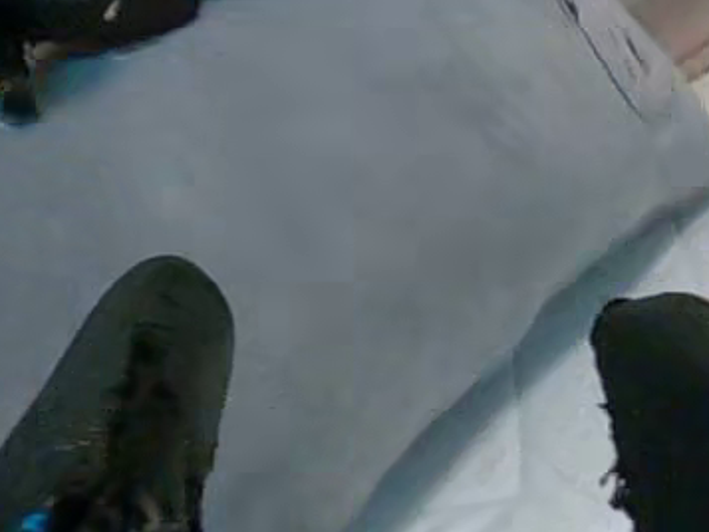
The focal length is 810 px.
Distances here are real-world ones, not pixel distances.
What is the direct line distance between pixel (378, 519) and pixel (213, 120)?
Roughly 6.7 inches.
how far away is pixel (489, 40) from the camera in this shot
Roughly 13.5 inches.
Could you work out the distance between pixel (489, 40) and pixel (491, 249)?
Roughly 3.6 inches.
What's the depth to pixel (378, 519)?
Roughly 12.8 inches.
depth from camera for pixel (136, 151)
Roughly 11.3 inches.
